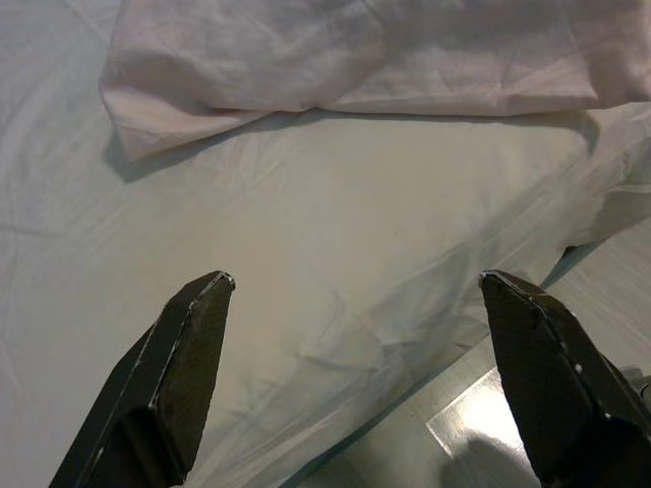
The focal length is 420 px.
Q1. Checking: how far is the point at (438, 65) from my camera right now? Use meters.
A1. approx. 0.32 m

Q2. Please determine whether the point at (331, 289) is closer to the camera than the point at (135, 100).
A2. yes

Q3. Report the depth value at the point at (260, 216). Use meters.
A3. approx. 0.34 m

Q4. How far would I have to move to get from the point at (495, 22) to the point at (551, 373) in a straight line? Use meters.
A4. approx. 0.29 m

